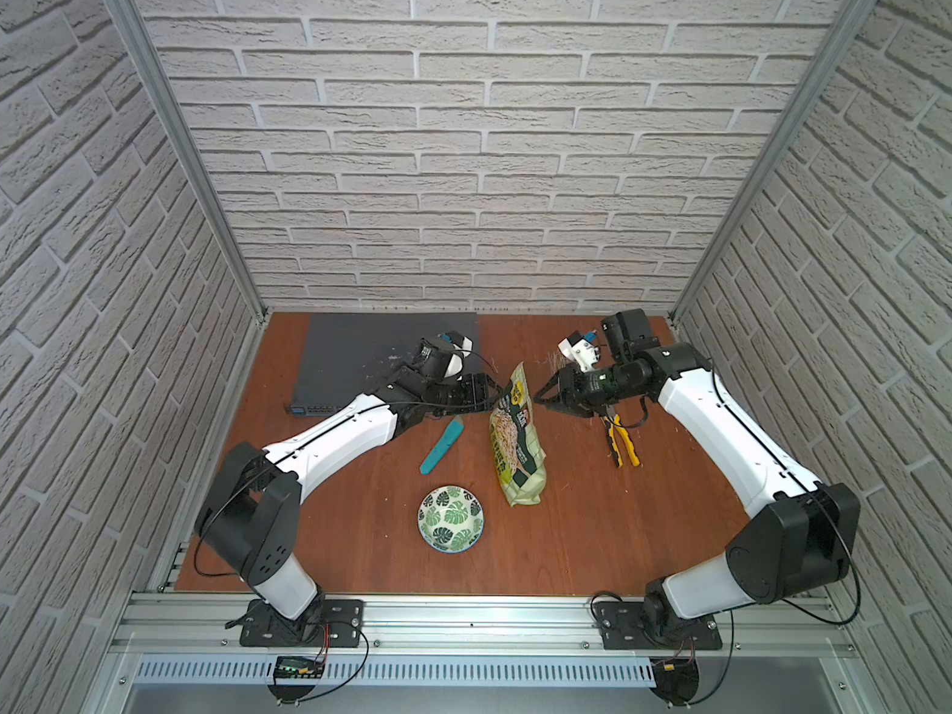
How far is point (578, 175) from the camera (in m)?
0.96
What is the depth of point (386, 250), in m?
1.11
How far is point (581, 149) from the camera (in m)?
0.92
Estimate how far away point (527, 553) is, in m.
0.83
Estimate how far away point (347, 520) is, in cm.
87.1
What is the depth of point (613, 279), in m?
1.19
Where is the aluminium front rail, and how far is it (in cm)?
(415, 625), 76.9 cm
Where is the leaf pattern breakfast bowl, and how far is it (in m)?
(450, 518), 0.862 m
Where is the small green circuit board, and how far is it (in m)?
(294, 668), 0.730 m
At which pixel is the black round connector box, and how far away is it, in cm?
(677, 679), 71.3 cm
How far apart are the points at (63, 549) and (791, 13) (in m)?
1.43
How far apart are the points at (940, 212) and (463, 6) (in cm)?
75.8
